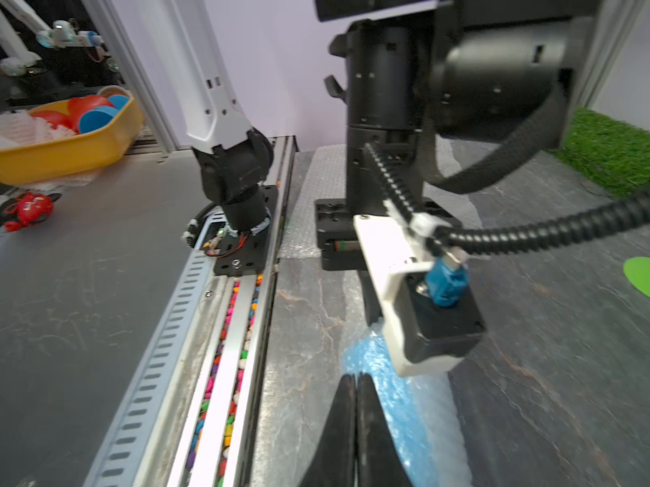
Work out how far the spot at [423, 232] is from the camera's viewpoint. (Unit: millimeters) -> 107 mm
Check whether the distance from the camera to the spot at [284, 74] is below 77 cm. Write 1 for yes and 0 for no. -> 1
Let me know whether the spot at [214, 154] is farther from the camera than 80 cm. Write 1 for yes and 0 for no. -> 0
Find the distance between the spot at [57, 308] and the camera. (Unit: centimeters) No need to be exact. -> 40 cm
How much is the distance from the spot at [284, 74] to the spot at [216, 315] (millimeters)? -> 497 mm
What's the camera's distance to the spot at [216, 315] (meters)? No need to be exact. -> 0.36 m
